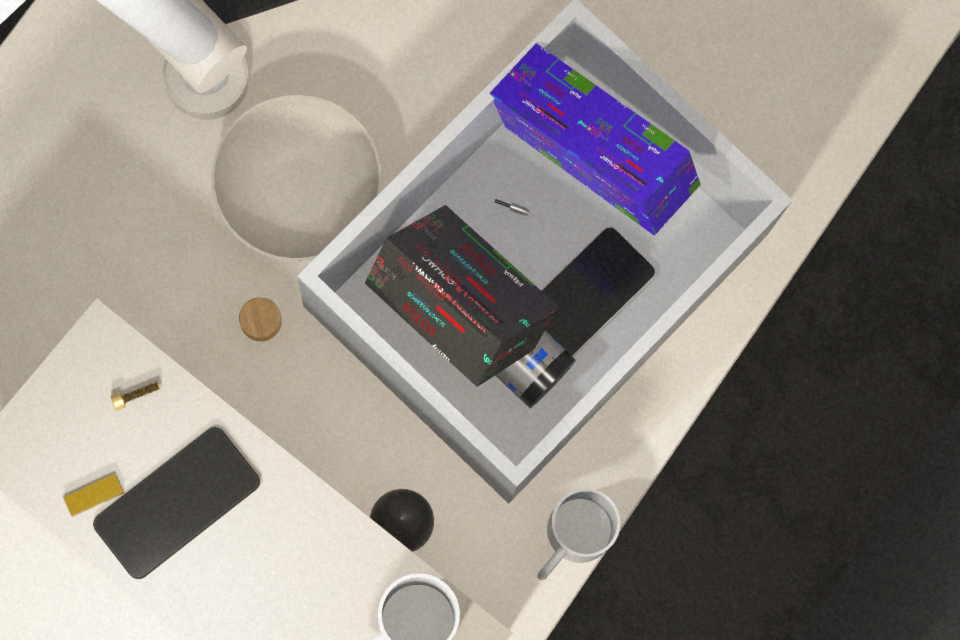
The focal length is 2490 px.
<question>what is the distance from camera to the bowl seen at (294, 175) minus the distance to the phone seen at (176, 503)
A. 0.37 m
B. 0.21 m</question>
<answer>A.</answer>
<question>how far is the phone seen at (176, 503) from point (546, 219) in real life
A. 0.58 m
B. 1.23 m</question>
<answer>A.</answer>
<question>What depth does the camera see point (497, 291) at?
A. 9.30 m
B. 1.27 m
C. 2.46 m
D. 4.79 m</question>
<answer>C.</answer>
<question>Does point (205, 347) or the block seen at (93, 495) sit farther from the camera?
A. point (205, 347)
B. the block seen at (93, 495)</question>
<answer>A.</answer>
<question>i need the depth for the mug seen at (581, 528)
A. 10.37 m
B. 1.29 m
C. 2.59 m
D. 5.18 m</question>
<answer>C.</answer>
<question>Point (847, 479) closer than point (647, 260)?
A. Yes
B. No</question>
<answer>B.</answer>
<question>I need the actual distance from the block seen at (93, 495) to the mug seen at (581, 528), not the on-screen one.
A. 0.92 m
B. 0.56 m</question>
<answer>B.</answer>
